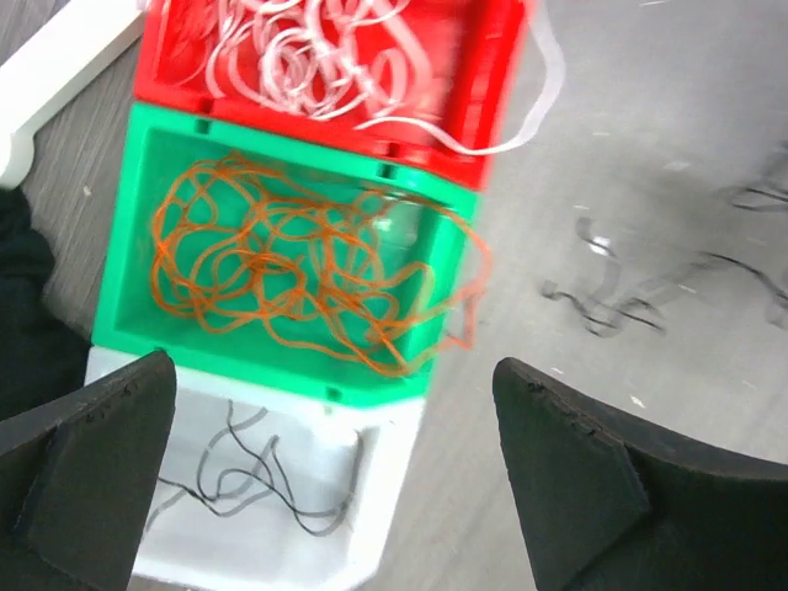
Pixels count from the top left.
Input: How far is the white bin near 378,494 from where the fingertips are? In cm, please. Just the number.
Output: 19.4
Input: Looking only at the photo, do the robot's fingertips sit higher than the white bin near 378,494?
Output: yes
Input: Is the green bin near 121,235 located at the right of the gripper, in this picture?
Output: no
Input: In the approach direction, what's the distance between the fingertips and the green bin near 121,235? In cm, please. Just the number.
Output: 10.5
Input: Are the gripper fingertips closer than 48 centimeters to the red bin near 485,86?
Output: yes
